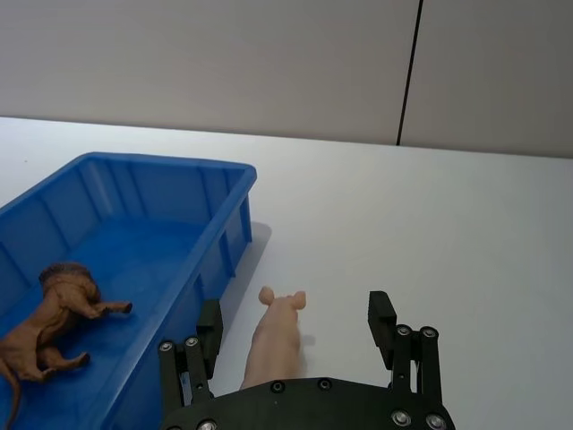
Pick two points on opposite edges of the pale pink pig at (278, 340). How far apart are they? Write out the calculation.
Actual span ≈ 2.8 cm
Edges: (252, 336), (300, 345)
Apparent span = √((300 - 252)² + (345 - 336)²) = 49 px
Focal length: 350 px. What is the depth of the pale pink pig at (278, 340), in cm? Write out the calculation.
Distance from the camera = focal length · actual span / apparent span = 350 · 2.8 / 49 = 20.0 cm
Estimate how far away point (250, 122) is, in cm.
53.6
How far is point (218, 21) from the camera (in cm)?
45.9
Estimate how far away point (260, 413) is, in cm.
10.4
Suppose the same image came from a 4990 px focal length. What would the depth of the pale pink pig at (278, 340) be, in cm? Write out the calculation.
Distance from the camera = focal length · actual span / apparent span = 4990 · 2.8 / 49 = 285.1 cm
